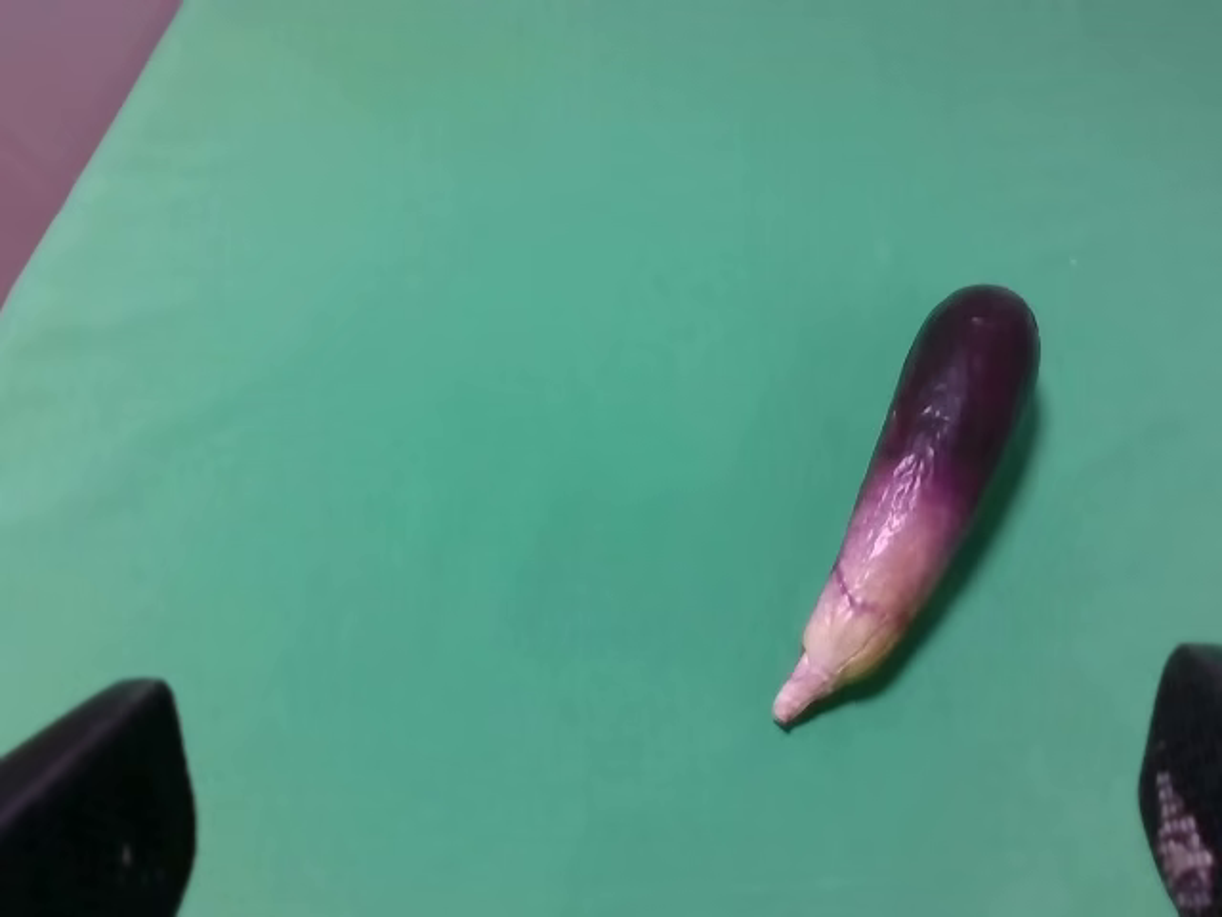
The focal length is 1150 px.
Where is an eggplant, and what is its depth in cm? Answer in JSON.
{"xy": [965, 386], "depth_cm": 36.9}
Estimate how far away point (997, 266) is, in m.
0.449
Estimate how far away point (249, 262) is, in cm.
42.8
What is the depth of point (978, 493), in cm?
36.3
